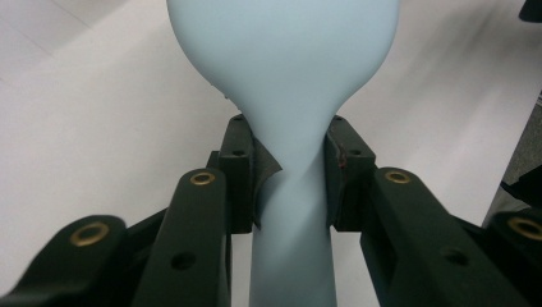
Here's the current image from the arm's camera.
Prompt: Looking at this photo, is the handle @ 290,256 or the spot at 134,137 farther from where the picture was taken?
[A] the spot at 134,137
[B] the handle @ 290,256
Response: A

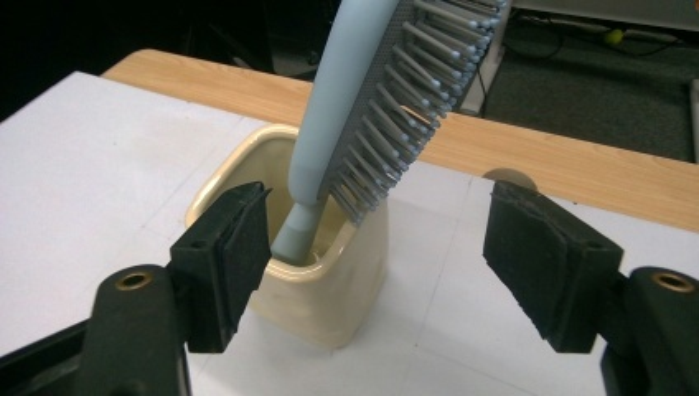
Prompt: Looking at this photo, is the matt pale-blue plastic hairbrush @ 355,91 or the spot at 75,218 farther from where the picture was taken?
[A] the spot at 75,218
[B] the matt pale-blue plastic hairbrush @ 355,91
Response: A

